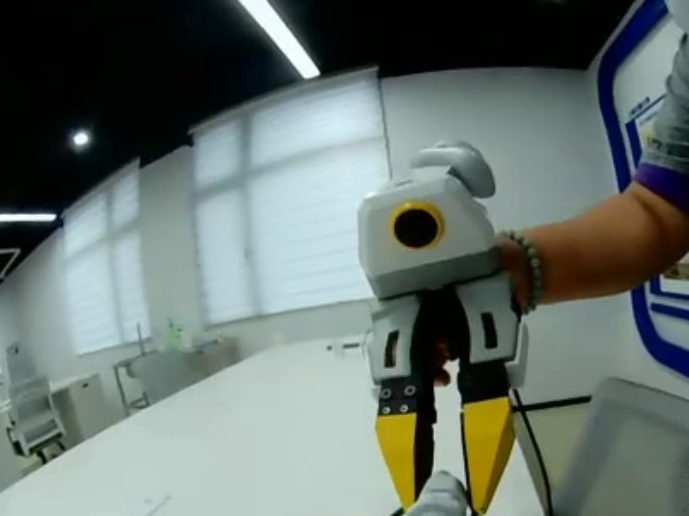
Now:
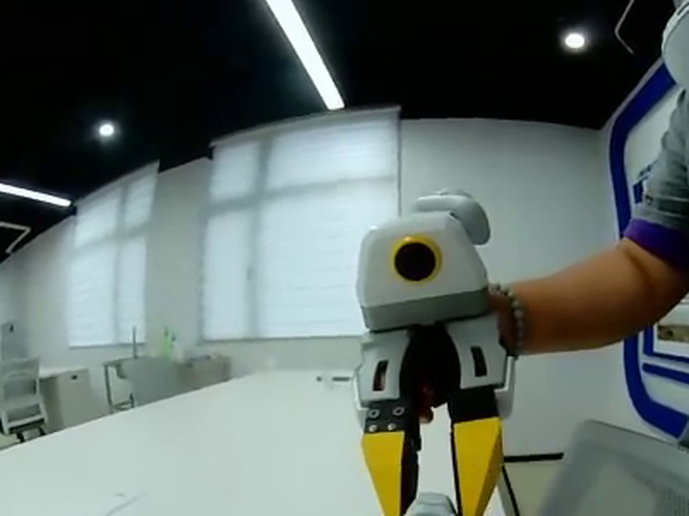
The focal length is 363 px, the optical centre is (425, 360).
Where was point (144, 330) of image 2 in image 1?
[149, 325]
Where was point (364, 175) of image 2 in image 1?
[350, 139]
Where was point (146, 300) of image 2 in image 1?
[147, 296]
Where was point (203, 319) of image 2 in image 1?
[206, 305]
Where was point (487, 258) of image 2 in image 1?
[491, 212]
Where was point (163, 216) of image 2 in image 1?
[152, 210]
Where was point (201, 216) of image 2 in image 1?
[190, 204]
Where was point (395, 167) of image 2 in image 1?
[380, 126]
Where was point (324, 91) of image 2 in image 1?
[297, 62]
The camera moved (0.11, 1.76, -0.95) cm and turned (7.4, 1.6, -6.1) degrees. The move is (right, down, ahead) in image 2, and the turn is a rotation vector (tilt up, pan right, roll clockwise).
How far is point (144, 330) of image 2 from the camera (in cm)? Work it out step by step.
Same point in image 1: (149, 325)
Lens distortion: too large to triangulate
Estimated depth ≈ 253.9 cm
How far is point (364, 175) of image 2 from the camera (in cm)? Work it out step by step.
Same point in image 1: (350, 139)
Lens distortion: too large to triangulate
Estimated depth ≈ 235.7 cm
